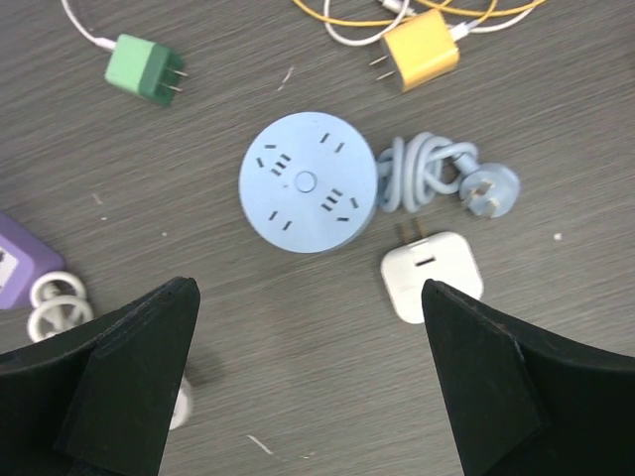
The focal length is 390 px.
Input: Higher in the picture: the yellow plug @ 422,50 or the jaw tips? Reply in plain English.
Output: In the picture, the yellow plug @ 422,50 appears higher than the jaw tips.
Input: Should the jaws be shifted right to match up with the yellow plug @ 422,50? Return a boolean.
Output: true
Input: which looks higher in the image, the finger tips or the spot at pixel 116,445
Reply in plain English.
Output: The finger tips are higher in the image.
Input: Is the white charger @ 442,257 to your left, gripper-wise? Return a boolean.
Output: false
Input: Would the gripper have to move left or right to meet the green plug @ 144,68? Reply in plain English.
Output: Left, that's it.
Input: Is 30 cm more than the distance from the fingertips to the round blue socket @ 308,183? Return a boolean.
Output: true
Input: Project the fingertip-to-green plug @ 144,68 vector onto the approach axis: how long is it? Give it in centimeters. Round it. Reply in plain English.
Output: About 21 cm.
